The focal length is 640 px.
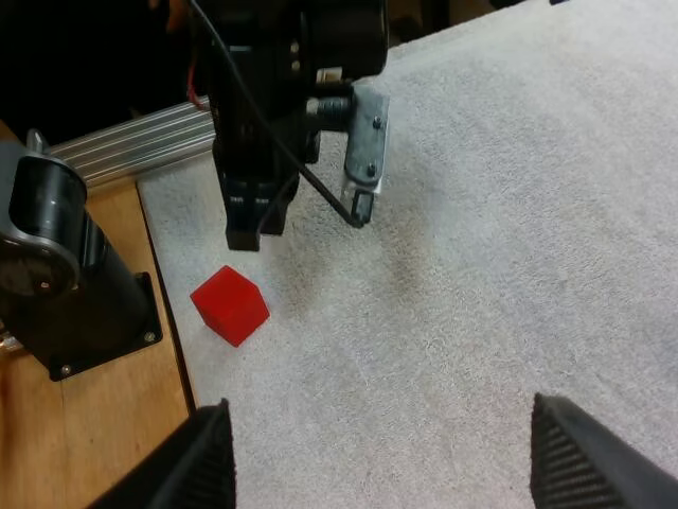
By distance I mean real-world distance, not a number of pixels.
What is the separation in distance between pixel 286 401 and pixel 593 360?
0.727 feet

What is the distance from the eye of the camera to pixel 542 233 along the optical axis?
53.7cm

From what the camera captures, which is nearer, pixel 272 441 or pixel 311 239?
pixel 272 441

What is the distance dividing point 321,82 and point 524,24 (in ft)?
1.402

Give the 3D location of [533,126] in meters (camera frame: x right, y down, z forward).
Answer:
(0.179, -0.132, 0.621)

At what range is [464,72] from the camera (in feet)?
2.263

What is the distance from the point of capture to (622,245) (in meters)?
0.519

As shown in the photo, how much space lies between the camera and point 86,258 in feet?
1.471

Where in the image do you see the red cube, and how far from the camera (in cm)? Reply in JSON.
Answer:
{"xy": [230, 305], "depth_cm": 48.6}

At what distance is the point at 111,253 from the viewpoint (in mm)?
488

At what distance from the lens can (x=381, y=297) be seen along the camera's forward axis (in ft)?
1.705

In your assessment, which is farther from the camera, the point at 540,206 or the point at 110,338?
the point at 540,206

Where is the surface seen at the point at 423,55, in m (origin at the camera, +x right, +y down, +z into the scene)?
(0.085, -0.232, 0.720)

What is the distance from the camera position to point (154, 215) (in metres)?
0.620

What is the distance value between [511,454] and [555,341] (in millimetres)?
94

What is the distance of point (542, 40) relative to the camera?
2.312 feet

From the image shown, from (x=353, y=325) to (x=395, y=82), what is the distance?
0.313 meters

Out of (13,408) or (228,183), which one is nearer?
(228,183)
